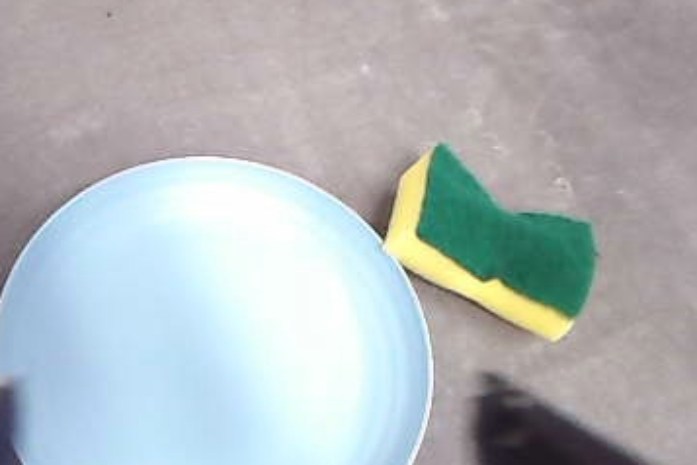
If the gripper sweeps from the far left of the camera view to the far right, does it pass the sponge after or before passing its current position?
After
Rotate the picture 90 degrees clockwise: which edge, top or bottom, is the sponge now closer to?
Bottom
